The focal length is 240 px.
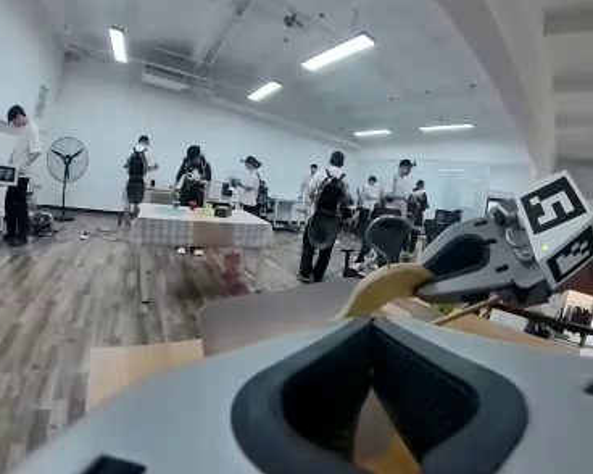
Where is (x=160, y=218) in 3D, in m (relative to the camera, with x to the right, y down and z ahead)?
(-1.131, -0.128, 1.997)

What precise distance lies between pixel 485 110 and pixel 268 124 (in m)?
5.075

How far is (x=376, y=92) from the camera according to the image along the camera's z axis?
444.3 cm

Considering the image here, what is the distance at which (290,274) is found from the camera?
123.26 inches

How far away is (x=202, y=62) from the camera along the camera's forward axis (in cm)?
386.1

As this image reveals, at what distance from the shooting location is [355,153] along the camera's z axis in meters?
5.711

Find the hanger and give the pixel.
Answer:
[385, 282]

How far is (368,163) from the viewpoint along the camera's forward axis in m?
5.497

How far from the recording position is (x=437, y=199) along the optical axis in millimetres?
4709

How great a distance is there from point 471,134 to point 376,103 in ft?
7.824

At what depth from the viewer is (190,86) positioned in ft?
14.063

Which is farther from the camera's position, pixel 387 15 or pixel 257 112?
pixel 257 112

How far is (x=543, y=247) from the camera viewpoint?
0.441 feet

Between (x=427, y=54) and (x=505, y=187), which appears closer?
(x=427, y=54)

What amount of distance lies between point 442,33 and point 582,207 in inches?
145.86

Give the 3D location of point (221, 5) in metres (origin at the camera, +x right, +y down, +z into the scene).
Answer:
(-1.186, -2.901, 2.404)

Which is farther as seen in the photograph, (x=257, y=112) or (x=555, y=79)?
(x=257, y=112)

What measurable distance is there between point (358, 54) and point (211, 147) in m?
3.530
